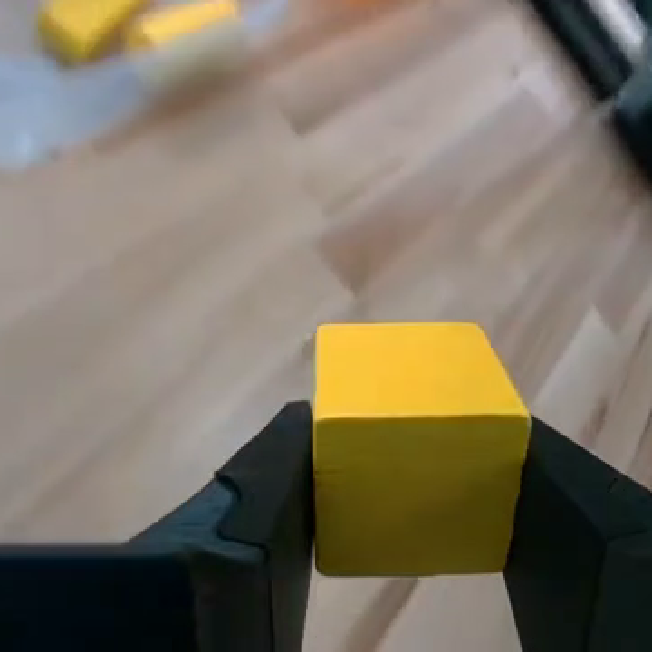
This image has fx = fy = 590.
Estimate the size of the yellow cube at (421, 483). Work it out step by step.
Actual span ≈ 4.3 cm
Edge pixels: (421, 323), (421, 576)
Span in pixels = 576 - 323 = 253 px
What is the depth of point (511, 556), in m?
0.087
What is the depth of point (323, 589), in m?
0.275
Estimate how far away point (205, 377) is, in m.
0.277
